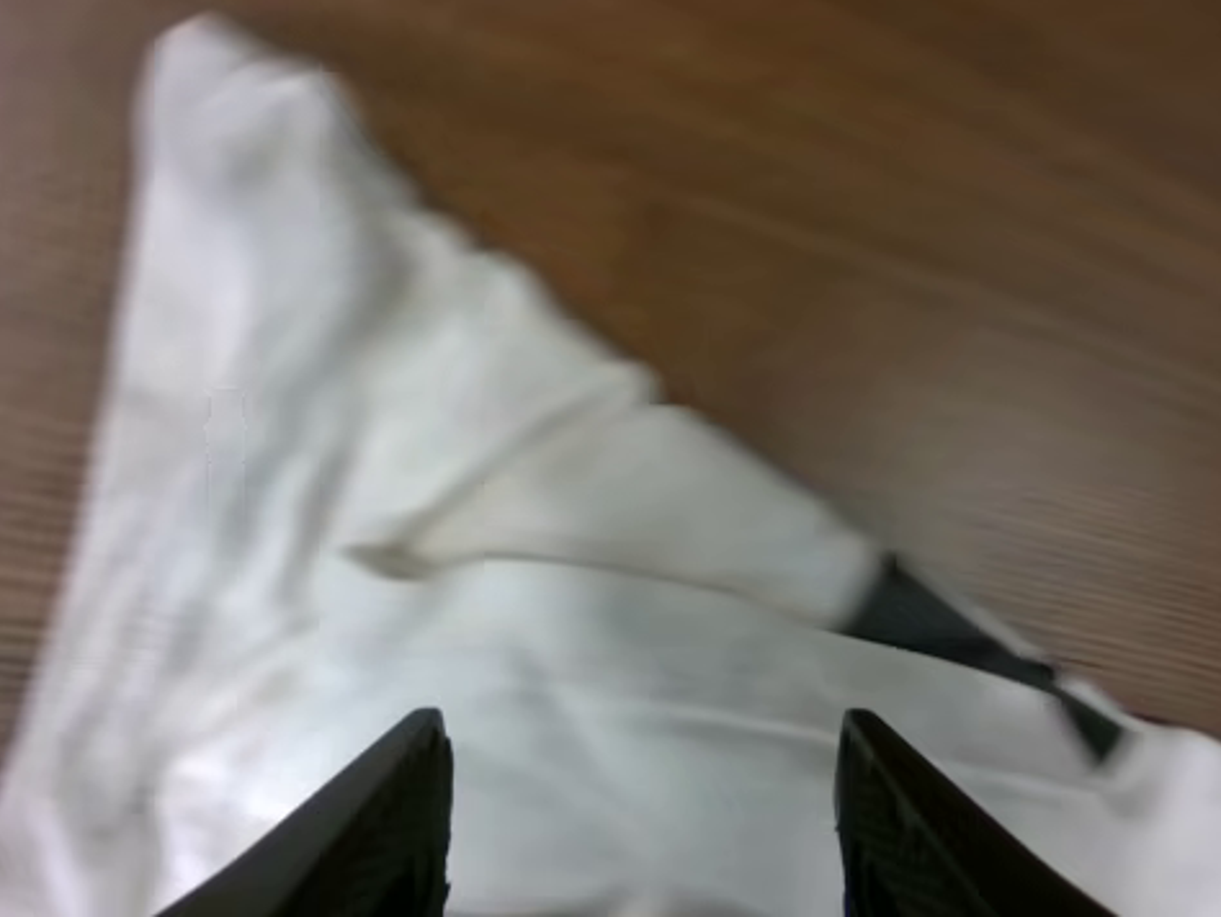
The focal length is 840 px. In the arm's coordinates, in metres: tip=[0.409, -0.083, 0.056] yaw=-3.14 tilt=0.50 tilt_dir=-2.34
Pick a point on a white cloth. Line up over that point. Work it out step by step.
White cloth: pixel (410, 516)
Spot straight below the gripper: (517, 595)
Gap right in the image ~ -0.020 m
Gap up in the image ~ 0.016 m
Image right, in the arm's axes = (cos(yaw), sin(yaw)) = (cos(-3.14), sin(-3.14)) = (-1.000, -0.002)
Image up, in the arm's axes = (-sin(yaw), cos(yaw)) = (0.002, -1.000)
Move = gap right * image right + gap up * image up = -0.020 * (-1.000, -0.002) + 0.016 * (0.002, -1.000) = (0.020, -0.016) m
New position = tip + move = (0.409, -0.083) + (0.020, -0.016) = (0.429, -0.099) m
Length of the move = sqrt(0.020**2 + (-0.016)**2) = 0.026 m
Lined up before the move (within 0.02 m)? 0.026 >= 0.02, so no
